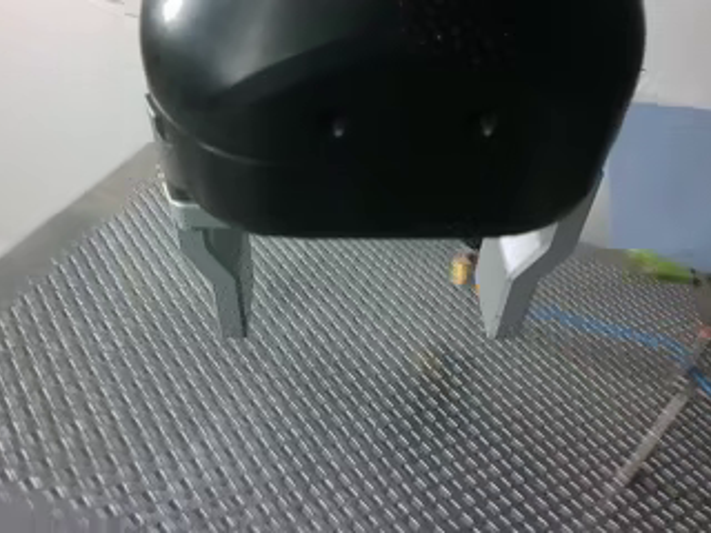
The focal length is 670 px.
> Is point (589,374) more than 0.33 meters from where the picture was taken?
Yep
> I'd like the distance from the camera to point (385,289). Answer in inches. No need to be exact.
30 inches
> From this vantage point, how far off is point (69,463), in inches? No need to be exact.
19 inches
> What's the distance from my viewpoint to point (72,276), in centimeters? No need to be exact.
66 centimeters
